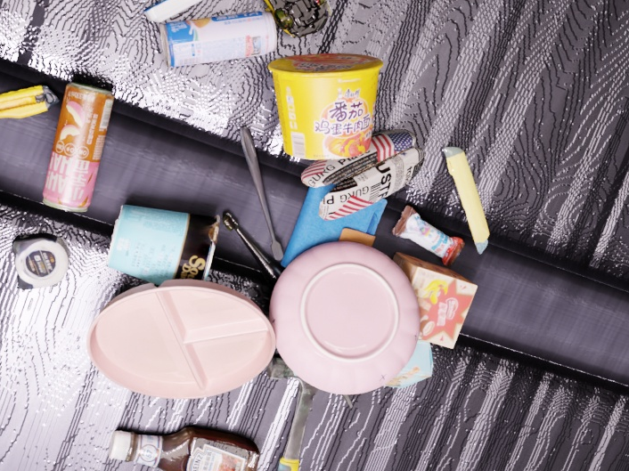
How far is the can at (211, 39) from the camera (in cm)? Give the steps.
Opposite edges: (162, 45), (277, 31)
Actual span ≈ 13.9 cm
Span in the image = √((277 − 162)² + (45 − 31)²) = 116 px
Focal length ≈ 820 px
Depth = focal length × actual span / span in the image = 820 × 13.9 / 116 = 98.3 cm
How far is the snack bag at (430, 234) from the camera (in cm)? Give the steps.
Opposite edges: (399, 218), (459, 254)
Actual span ≈ 9.5 cm
Span in the image = √((459 − 399)² + (254 − 218)²) = 70 px
Depth = focal length × actual span / span in the image = 820 × 9.5 / 70 = 111.3 cm
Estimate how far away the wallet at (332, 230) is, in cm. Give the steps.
Opposite edges: (315, 187), (285, 267)
Actual span ≈ 11.3 cm
Span in the image = √((315 − 285)² + (267 − 187)²) = 85 px
Depth = focal length × actual span / span in the image = 820 × 11.3 / 85 = 109.0 cm
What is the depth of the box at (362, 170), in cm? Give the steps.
Opposite edges: (320, 205), (423, 156)
Actual span ≈ 14.6 cm
Span in the image = √((423 − 320)² + (205 − 156)²) = 114 px
Depth = focal length × actual span / span in the image = 820 × 14.6 / 114 = 105.0 cm
